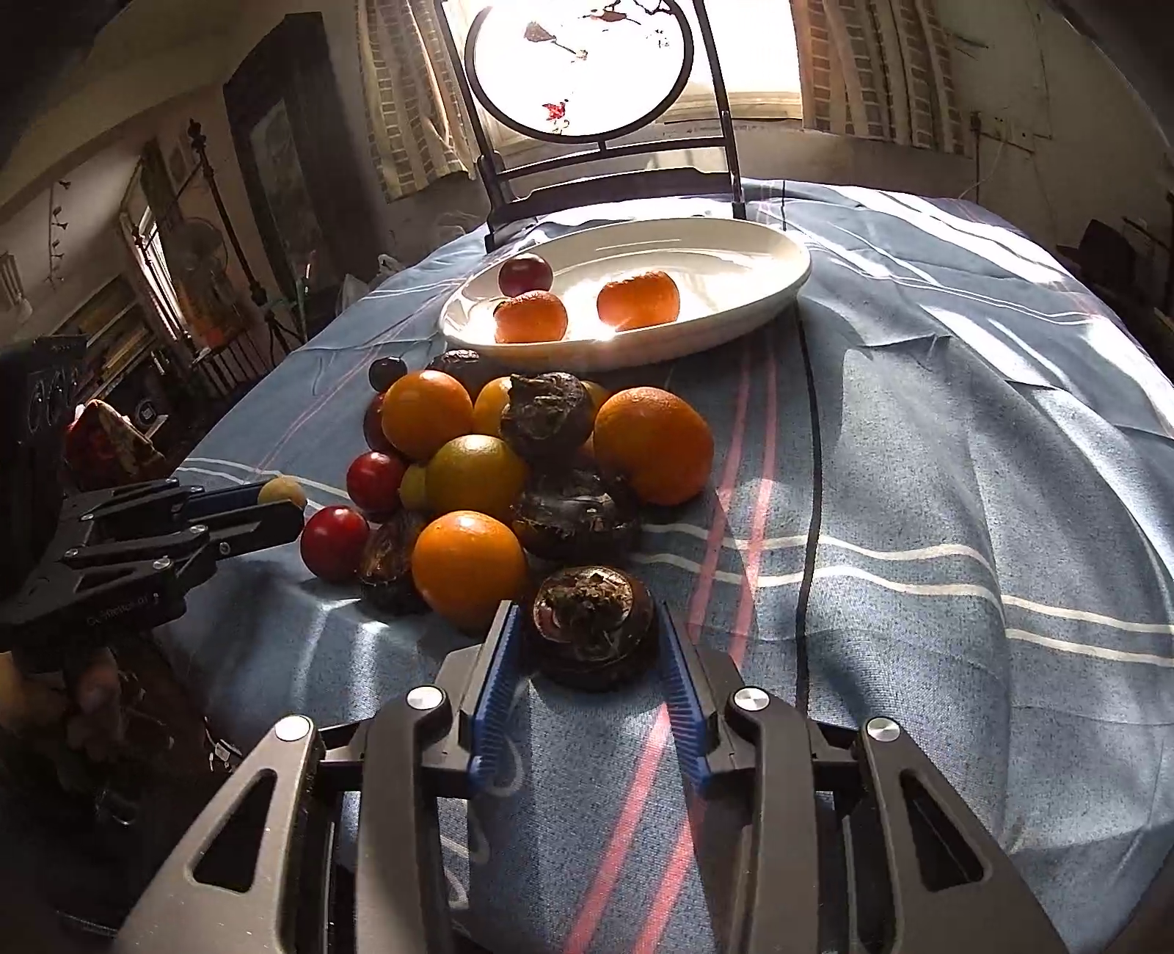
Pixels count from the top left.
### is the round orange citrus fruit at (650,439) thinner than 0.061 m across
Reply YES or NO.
YES

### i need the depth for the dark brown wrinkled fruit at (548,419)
0.150 m

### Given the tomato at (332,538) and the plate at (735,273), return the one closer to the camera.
the tomato

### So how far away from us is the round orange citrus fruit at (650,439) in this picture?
0.140 m

